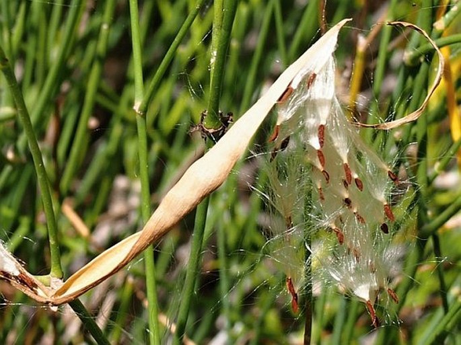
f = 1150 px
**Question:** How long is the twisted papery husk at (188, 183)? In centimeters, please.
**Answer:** roughly 10.5 cm

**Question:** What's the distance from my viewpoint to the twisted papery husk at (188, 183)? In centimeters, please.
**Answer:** roughly 29.0 cm

